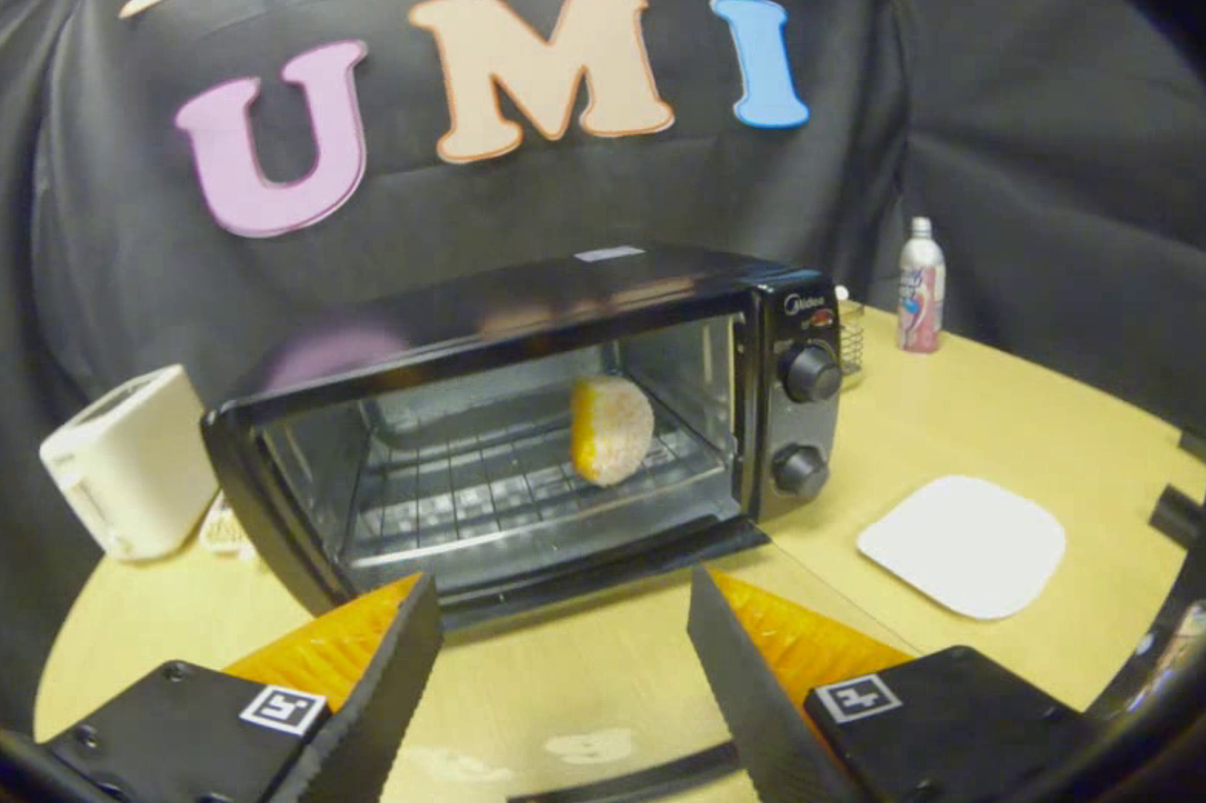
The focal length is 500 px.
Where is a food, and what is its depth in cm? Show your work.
Position in the image: (612, 428)
Edges: (571, 431), (654, 431)
Apparent size = 654 - 571 = 83 px
Actual size ≈ 4.6 cm
Depth = focal length · actual size / apparent size = 500 · 4.6 / 83 = 27.7 cm
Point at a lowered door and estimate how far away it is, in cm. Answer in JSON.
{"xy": [559, 717], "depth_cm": 20.9}
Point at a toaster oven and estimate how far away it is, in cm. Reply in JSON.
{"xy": [525, 425], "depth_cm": 40.0}
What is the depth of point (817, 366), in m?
0.250
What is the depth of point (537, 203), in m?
0.663
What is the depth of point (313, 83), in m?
0.510
